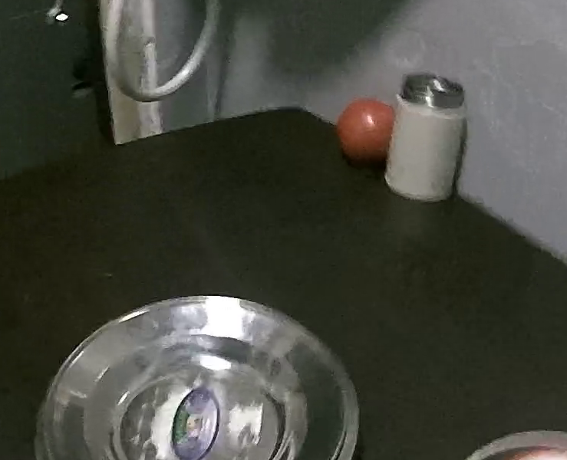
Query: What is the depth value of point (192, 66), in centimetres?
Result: about 78.7 cm
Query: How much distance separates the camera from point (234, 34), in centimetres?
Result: about 80.2 cm
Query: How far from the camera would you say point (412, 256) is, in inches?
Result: about 17.8 in
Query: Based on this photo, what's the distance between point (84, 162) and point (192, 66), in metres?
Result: about 0.275 m
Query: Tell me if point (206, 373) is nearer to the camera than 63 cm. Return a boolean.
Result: true
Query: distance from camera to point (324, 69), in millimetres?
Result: about 669 mm
